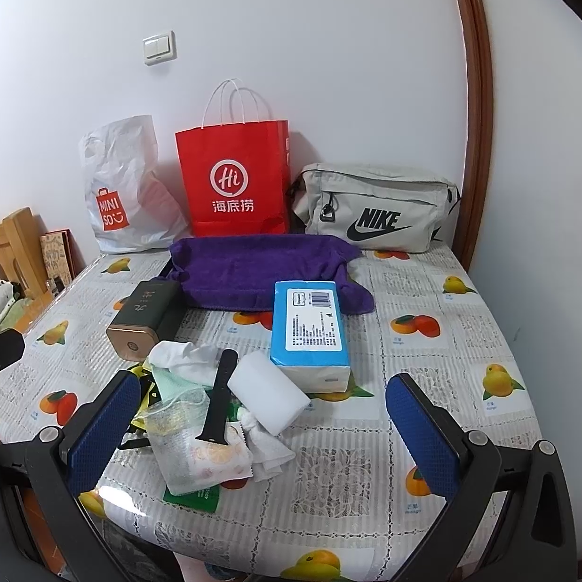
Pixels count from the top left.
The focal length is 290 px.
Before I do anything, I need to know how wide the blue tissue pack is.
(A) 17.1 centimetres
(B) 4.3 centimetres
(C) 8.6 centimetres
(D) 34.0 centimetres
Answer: C
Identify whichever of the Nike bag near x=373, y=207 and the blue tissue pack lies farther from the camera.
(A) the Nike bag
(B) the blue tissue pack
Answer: A
